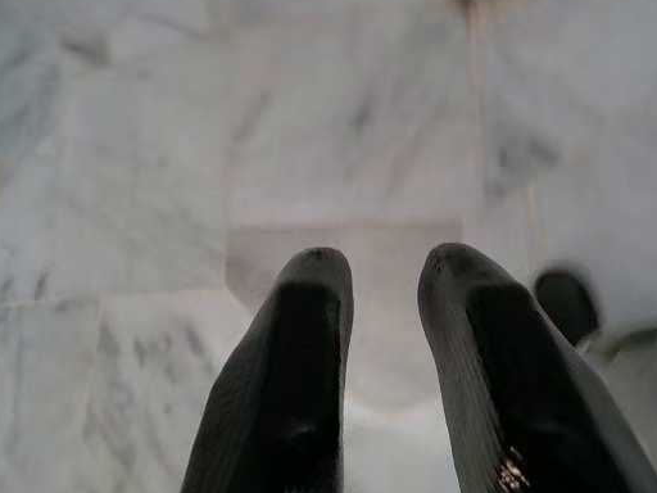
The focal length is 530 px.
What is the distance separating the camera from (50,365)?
879mm

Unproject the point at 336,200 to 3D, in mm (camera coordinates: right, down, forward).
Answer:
(12, -64, 741)

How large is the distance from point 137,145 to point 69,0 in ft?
1.00

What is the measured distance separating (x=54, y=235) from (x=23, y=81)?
287mm

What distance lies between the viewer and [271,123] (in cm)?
79.4

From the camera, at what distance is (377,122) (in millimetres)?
733

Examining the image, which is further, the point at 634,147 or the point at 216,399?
the point at 634,147

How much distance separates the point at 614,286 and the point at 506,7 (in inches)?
15.57

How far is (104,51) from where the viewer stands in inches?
34.93

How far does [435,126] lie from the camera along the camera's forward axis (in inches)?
27.68

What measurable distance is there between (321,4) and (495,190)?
39.9cm

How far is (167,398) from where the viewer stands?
0.81 meters

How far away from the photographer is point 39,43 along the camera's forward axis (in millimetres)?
925

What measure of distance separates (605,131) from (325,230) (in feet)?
1.27

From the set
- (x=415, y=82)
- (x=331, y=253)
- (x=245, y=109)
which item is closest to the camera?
(x=331, y=253)

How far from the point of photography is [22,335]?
2.953 feet

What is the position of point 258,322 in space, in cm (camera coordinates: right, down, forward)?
(-1.0, 1.1, 7.8)

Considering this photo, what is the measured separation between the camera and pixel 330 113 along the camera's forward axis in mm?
762

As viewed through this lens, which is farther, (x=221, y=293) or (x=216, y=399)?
(x=221, y=293)

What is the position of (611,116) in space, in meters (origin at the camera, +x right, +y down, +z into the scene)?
(0.357, -0.164, 0.639)

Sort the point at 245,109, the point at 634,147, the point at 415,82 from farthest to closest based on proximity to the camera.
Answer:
the point at 245,109, the point at 415,82, the point at 634,147

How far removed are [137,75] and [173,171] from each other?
182mm

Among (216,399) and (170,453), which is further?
(170,453)
